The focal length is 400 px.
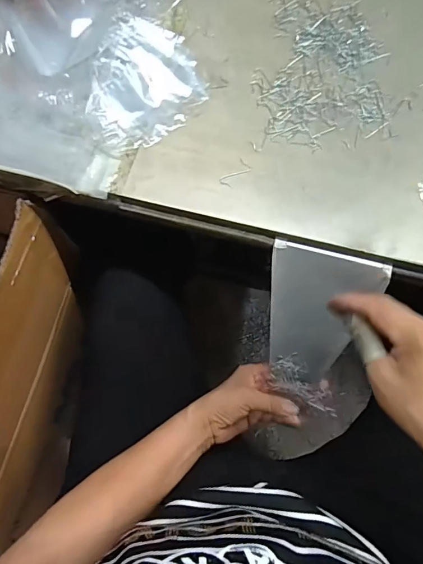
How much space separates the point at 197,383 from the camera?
1.794ft

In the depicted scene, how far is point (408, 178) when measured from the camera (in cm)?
40.9

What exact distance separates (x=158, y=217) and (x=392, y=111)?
0.28 metres

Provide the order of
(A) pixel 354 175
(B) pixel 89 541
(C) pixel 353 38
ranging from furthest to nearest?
(C) pixel 353 38 → (A) pixel 354 175 → (B) pixel 89 541

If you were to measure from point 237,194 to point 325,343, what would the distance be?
0.682 feet

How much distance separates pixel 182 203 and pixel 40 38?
26.1 centimetres

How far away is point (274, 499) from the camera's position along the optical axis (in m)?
0.37

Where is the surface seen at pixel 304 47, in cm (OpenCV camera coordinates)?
(10.7, -27.0, 45.8)

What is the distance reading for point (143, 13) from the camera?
1.542ft

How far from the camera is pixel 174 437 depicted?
43.1 cm

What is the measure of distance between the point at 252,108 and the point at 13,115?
0.861 feet

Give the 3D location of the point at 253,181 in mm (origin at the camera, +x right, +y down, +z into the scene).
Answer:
(44, -106, 416)

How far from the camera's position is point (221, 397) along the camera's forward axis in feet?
1.47

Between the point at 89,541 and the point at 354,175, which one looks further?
the point at 354,175

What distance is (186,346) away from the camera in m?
0.56

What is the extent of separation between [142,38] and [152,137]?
0.418 feet

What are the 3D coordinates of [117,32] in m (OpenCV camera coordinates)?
(-0.109, -0.290, 0.459)

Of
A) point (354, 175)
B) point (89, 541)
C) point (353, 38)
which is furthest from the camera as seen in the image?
point (353, 38)

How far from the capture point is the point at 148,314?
534 millimetres

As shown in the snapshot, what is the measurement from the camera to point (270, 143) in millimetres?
426

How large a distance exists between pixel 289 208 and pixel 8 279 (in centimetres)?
30.6

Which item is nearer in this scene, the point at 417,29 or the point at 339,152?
the point at 339,152

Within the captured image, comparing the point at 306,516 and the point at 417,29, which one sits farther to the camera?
the point at 417,29
